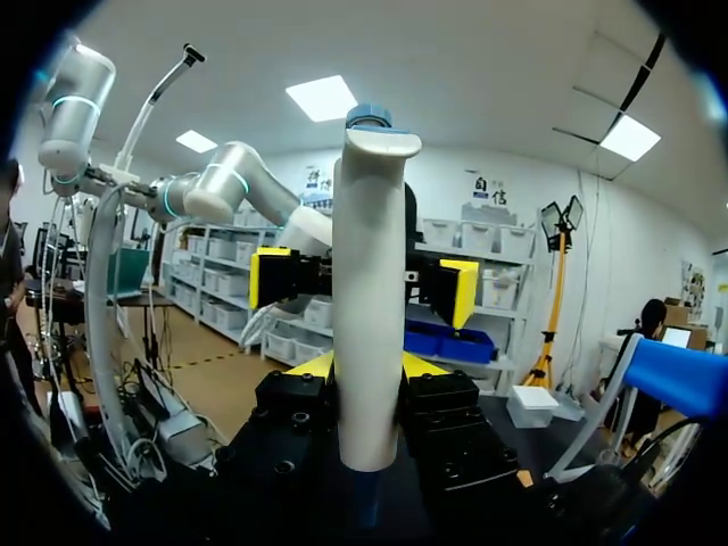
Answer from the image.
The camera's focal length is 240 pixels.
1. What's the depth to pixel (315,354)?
198 cm
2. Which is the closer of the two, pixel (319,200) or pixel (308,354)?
pixel (308,354)
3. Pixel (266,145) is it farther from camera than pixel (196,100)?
yes
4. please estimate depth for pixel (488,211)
217 cm
